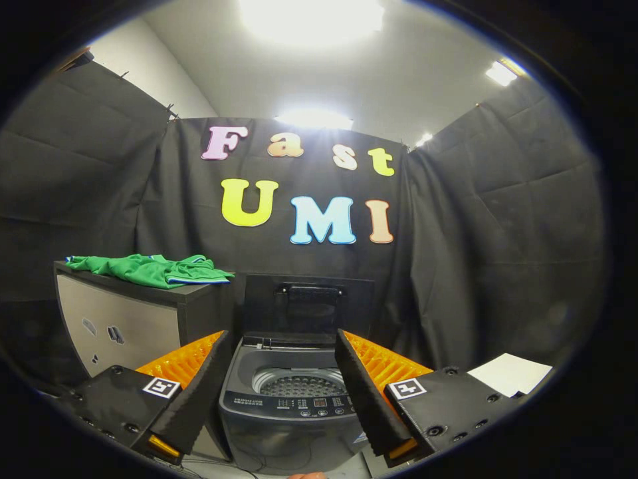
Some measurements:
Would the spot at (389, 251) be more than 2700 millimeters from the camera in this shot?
No
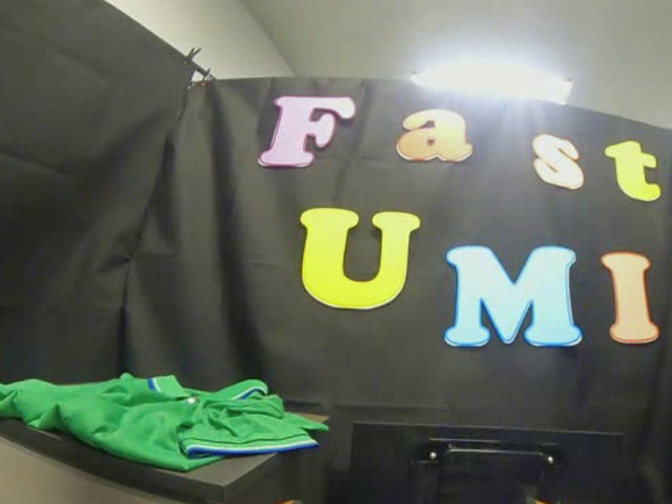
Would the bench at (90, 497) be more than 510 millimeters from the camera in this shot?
No
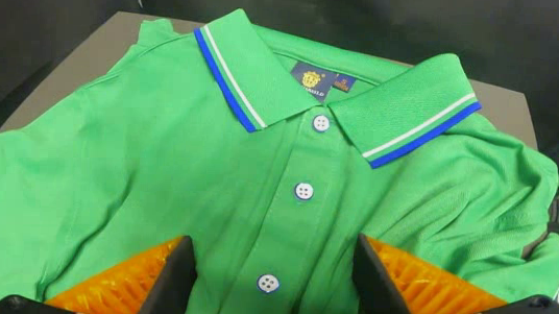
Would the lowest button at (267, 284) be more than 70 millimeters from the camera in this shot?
Yes
